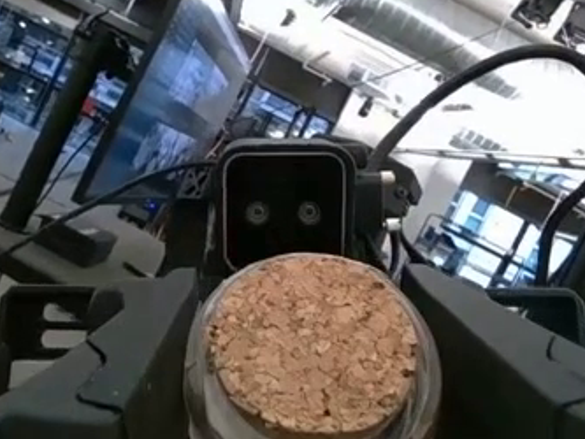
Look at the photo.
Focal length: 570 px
Which one is closer up, the surface at 550,174 or the surface at 36,155? Use a full sentence.
Answer: The nearer to the camera, of the surface at 550,174 and the surface at 36,155, is the surface at 36,155.
How far off is the cork lid at 313,343 from whoever took this picture? Use a full sentence.
Answer: From the viewpoint of this photo, the cork lid at 313,343 is 8.3 cm away.
What's the depth of the surface at 362,20 in this frame? Use a full sentence.
Answer: The camera is separated from the surface at 362,20 by 454.6 cm.
Determine whether the surface at 310,83 is positioned farther from the camera than the surface at 303,385. Return a boolean.
Answer: True
How far back from the lens is the surface at 79,264? Use a full sentence.
Answer: The camera sees the surface at 79,264 at a depth of 97.0 cm.
Taking depth into account, what's the distance between the surface at 185,37 and the cork lid at 313,343? Use a full sentence.
Answer: The 3D distance between the surface at 185,37 and the cork lid at 313,343 comes to 94.2 cm.
How far off is the surface at 185,37 from whoever took this picture? Use a full sentence.
Answer: The camera sees the surface at 185,37 at a depth of 94.5 cm.
